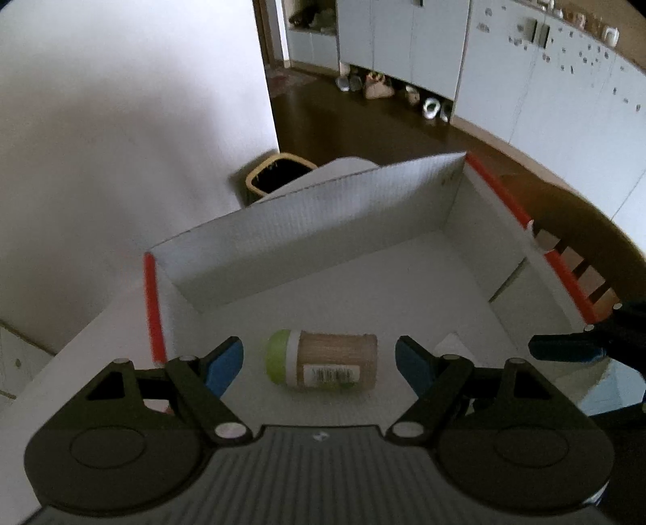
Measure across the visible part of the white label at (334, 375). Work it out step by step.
True span ~ 3.9 cm
Endpoints: (303, 375), (359, 375)
Apparent span = 359 - 303 = 56 px
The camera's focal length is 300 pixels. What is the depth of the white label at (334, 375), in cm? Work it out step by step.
Distance from the camera = focal length * true span / apparent span = 300 * 3.9 / 56 = 20.9 cm
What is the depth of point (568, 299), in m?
0.16
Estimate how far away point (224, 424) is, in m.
0.06
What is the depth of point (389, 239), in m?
0.28
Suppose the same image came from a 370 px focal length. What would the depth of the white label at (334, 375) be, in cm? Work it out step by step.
Distance from the camera = focal length * true span / apparent span = 370 * 3.9 / 56 = 25.8 cm
